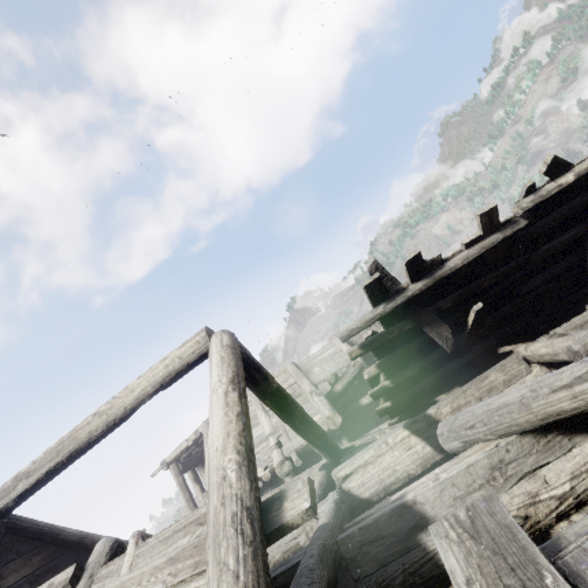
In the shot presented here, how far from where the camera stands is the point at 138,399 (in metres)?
7.22

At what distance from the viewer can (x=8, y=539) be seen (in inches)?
299

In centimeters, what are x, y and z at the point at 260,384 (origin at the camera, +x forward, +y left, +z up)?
(789, 58, -159)

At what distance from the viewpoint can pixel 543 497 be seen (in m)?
4.38

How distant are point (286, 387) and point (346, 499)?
40.5ft

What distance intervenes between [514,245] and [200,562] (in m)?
7.47

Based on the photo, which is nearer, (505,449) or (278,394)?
(505,449)

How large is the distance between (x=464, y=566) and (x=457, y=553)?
0.11 metres

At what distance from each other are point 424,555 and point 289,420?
456 cm

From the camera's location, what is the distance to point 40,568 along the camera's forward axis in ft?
25.5

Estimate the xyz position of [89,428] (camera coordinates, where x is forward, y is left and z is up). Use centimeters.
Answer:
(732, 327, -214)

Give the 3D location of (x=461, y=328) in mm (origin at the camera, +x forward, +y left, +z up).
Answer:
(9356, -3611, -734)

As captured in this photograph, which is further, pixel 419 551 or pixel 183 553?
pixel 419 551

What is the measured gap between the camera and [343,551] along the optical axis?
4.67 metres

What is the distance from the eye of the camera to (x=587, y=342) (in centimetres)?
629

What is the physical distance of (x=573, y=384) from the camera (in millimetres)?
3839

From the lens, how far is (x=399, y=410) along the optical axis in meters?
10.4

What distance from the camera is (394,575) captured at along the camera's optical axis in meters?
4.50

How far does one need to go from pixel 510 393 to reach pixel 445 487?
46.8 inches

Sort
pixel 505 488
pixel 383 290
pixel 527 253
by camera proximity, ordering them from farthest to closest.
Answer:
1. pixel 527 253
2. pixel 383 290
3. pixel 505 488

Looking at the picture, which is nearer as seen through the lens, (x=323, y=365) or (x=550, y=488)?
(x=550, y=488)

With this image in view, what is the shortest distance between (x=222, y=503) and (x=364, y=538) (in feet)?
5.72

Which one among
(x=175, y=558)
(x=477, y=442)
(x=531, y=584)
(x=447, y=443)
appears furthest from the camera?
(x=447, y=443)
